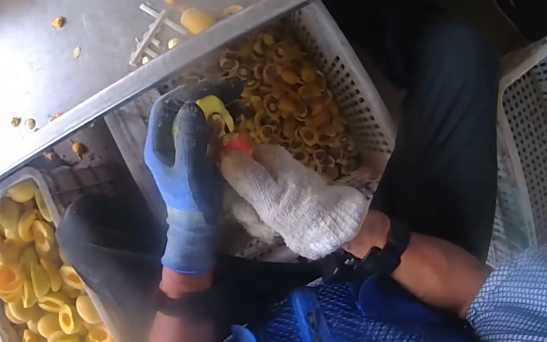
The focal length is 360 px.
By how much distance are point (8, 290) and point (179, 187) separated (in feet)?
1.739

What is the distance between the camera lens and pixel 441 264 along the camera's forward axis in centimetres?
32.3

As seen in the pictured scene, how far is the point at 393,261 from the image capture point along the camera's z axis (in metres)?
0.325

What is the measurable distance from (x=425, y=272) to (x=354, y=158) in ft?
1.444

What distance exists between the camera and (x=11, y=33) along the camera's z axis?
1.154 feet

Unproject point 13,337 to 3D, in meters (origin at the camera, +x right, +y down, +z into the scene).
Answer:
(-0.554, 0.418, 0.589)

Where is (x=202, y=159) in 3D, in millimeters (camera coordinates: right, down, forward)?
(-58, -9, 285)

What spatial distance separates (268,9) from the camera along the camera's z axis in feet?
0.979

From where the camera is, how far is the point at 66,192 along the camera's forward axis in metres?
0.568

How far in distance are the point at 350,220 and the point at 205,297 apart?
0.768 feet

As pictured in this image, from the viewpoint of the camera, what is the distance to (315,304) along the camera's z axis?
1.091ft

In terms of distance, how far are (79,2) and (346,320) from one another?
0.457 m

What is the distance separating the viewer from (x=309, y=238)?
31.2cm

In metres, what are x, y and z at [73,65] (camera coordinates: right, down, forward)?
(-0.235, -0.123, 0.360)

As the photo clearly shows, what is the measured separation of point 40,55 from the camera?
0.355 meters

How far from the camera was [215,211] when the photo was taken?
32.6 cm
